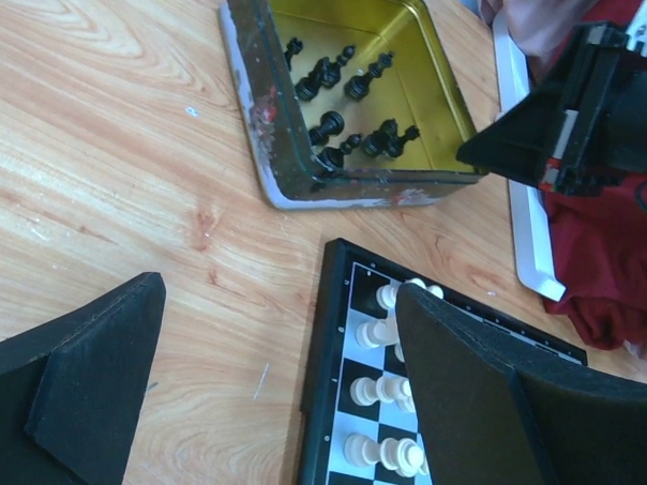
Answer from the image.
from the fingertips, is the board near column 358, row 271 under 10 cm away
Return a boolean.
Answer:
False
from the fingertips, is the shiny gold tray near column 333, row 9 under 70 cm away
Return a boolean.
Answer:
True
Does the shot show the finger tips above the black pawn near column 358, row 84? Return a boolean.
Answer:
False
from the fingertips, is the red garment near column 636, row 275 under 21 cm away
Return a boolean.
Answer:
False
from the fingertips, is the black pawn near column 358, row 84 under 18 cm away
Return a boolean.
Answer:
False
